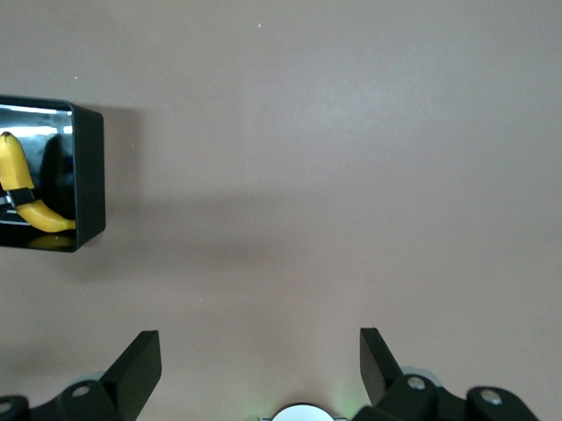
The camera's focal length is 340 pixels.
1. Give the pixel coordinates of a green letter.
not in frame
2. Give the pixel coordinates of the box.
(88, 181)
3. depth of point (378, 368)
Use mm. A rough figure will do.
118 mm
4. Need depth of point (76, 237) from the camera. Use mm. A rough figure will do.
559 mm
